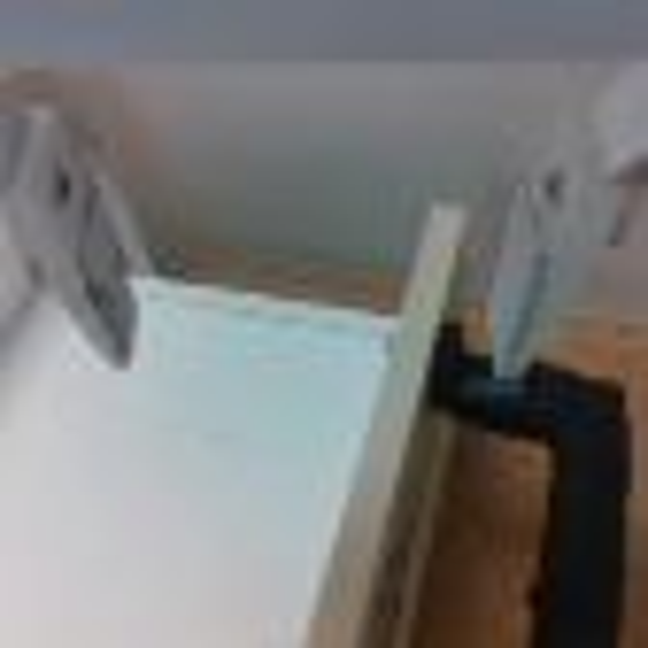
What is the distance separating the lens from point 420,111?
404 millimetres

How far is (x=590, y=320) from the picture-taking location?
0.47 metres

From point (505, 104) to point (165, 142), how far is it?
21.4 centimetres

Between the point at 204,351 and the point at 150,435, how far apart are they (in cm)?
5.2

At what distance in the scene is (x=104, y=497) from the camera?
355 mm

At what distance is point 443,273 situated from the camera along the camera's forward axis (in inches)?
11.26

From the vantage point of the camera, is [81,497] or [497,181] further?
[497,181]

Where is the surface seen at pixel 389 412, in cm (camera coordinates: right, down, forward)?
(1.8, 2.8, 25.8)

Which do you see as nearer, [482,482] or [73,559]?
[73,559]

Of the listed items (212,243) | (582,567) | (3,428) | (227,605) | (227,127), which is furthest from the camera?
(212,243)

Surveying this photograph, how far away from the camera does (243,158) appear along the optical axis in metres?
0.48

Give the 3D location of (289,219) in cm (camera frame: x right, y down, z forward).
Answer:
(-2.7, -6.6, 50.8)

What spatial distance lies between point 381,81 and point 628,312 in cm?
18.8

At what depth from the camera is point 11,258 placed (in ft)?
1.39

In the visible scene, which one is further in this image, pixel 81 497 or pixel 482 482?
pixel 482 482

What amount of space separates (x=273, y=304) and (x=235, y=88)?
12.2 centimetres

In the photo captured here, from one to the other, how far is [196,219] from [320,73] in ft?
0.56

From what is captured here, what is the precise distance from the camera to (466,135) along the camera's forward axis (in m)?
0.40

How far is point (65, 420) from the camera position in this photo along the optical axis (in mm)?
386

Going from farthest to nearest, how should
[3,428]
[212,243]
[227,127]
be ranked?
[212,243], [227,127], [3,428]

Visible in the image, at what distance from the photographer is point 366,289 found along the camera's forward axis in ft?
1.75

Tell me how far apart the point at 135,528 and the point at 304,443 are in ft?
0.26

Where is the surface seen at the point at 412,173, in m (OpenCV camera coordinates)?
(0.043, -0.082, 0.438)
